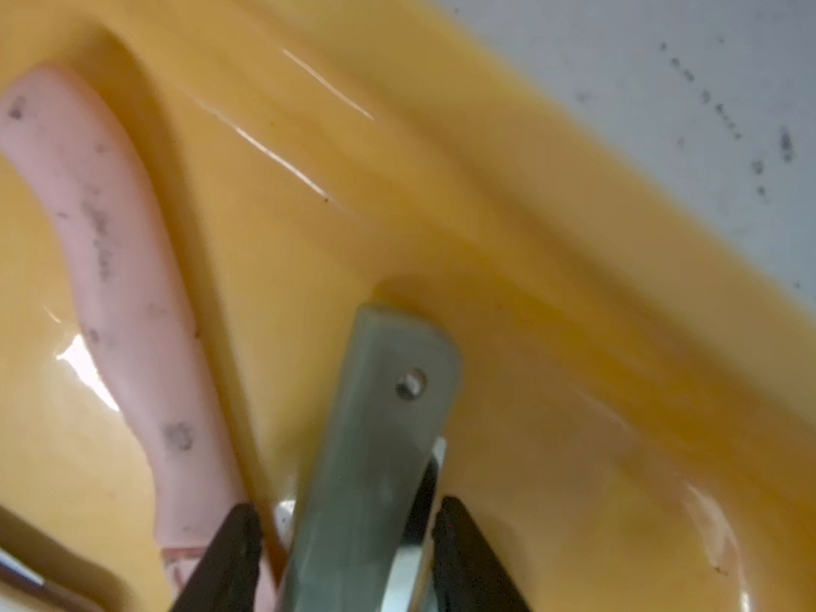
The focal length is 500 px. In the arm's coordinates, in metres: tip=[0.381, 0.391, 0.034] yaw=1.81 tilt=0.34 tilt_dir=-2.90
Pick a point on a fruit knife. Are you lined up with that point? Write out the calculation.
Fruit knife: at (369, 466)
Spot straight below the gripper: (343, 535)
Error right in the image ≈ 0.004 m
Error up in the image ≈ 0.017 m
Image right, in the arm's axes = (cos(yaw), sin(yaw)) = (cos(1.81), sin(1.81)) = (-0.237, 0.972)
Image up, in the arm's axes = (-sin(yaw), cos(yaw)) = (-0.972, -0.237)
Move = error right × image right + error up × image up = 0.004 × (-0.237, 0.972) + 0.017 × (-0.972, -0.237) = (-0.017, 0.000) m
Goal = tip + move = (0.381, 0.391) + (-0.017, 0.000) = (0.364, 0.391) m
Length of the move = √((-0.017)² + 0.000²) = 0.017 m
Lined up (within 0.02 m)? 0.017 < 0.02, so yes
